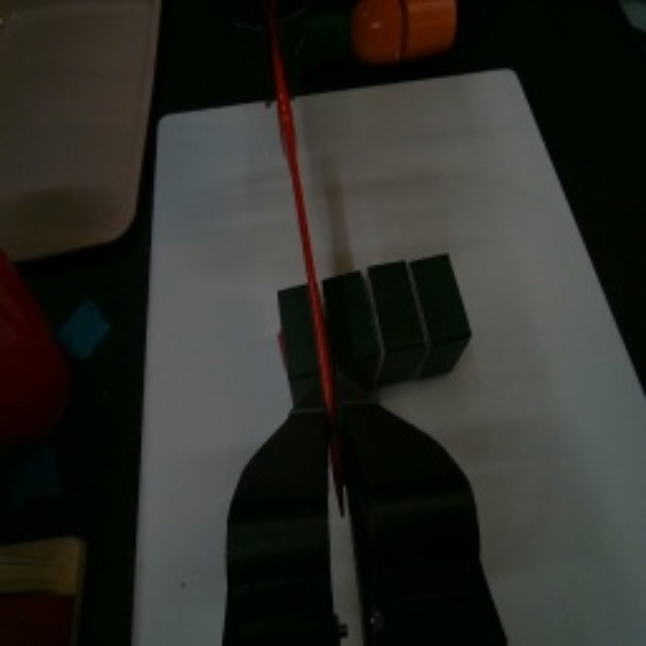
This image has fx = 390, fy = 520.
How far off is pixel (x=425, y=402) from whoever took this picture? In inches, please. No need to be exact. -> 7 in
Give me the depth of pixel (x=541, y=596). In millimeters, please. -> 154 mm
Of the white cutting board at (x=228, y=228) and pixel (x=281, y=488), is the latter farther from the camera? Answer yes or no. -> no
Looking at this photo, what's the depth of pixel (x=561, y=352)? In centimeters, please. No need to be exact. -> 19 cm
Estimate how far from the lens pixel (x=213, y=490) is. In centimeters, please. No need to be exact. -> 17 cm
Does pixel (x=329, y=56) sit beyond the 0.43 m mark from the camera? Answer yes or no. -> no
